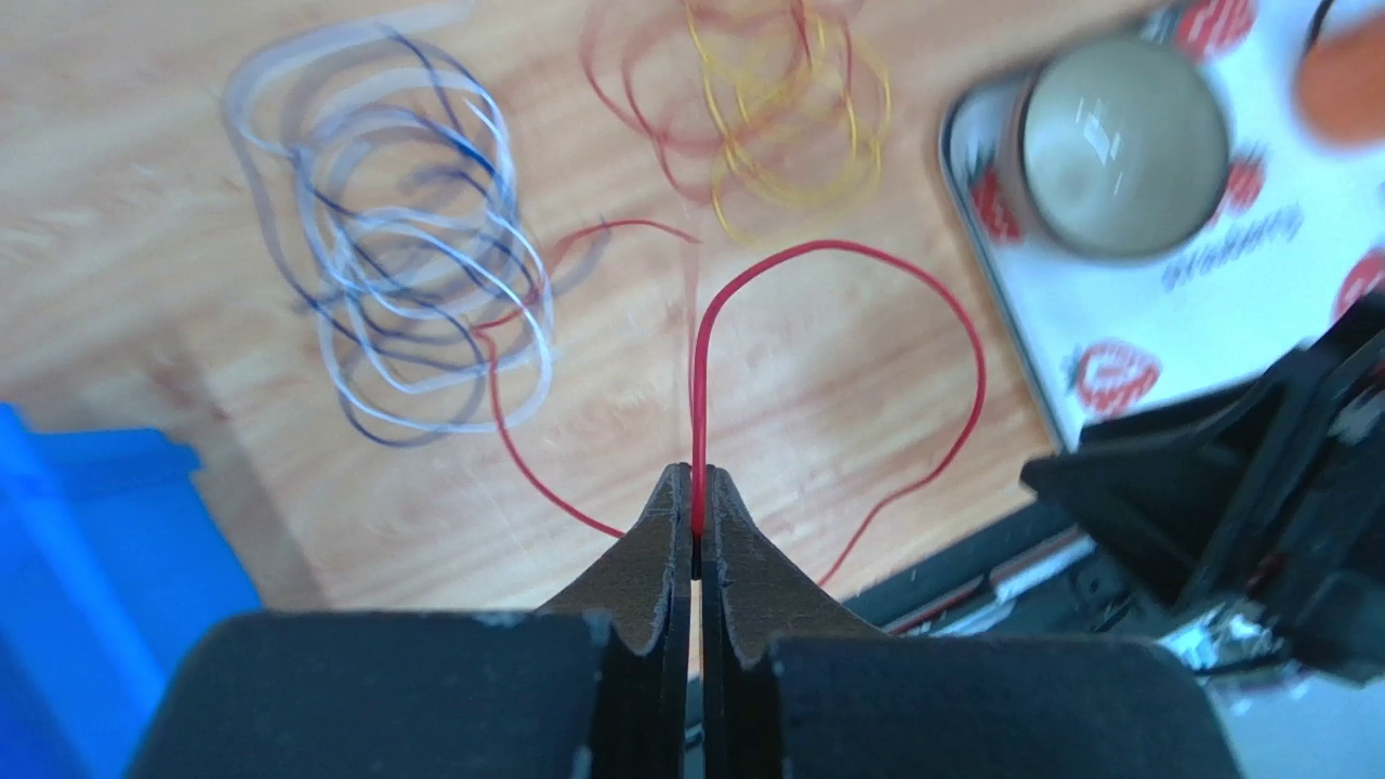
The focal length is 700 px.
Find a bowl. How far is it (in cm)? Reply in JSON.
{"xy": [1112, 163], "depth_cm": 42.7}
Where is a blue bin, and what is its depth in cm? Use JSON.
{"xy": [122, 577], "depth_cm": 29.8}
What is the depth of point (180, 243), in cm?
38.4
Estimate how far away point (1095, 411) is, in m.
0.45
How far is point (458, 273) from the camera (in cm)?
40.2
